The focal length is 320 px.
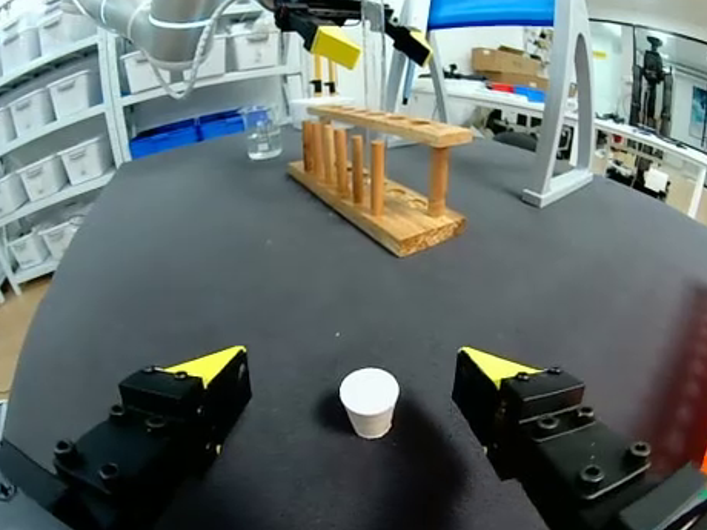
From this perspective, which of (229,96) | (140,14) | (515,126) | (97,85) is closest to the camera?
(140,14)

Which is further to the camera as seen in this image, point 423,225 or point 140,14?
point 140,14

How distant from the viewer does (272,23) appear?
1352mm

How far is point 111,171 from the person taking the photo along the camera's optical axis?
4.837 ft

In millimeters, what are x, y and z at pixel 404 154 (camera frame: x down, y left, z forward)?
(-168, -79, 469)

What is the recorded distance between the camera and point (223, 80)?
4.896 feet

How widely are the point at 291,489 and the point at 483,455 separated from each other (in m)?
0.076

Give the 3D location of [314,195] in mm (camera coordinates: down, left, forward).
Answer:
(-73, 42, 337)

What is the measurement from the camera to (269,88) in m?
2.122

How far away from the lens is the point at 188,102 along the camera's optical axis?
1891 millimetres

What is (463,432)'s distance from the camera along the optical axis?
0.118m

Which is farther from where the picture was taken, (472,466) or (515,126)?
(515,126)

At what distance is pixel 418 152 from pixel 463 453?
1.471 feet

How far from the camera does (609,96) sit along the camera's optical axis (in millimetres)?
3638

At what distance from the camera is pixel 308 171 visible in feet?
1.199

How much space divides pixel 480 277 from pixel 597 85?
6.249 metres

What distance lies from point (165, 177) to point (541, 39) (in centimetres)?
504.9

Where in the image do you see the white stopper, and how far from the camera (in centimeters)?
[366, 403], 10.8 centimeters
